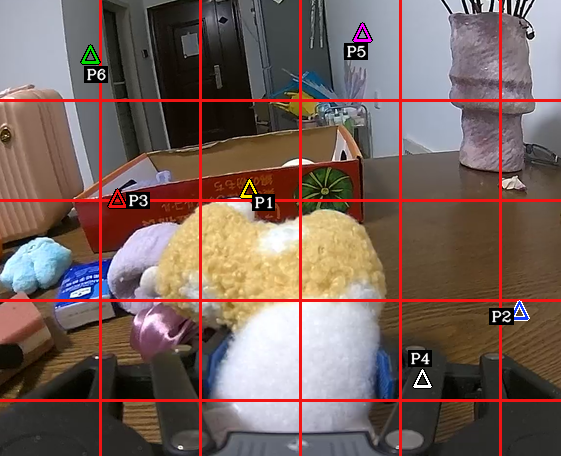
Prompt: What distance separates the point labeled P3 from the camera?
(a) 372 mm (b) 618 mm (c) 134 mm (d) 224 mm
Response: a

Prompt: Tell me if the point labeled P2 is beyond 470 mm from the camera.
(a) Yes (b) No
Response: b

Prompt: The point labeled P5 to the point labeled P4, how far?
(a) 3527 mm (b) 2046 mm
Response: b

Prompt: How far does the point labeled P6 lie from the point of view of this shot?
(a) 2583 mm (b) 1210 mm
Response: a

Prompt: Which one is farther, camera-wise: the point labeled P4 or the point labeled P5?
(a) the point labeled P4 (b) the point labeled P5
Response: b

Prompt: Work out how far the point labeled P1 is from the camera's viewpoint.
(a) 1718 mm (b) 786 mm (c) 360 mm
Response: c

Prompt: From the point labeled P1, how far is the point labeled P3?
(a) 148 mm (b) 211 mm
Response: a

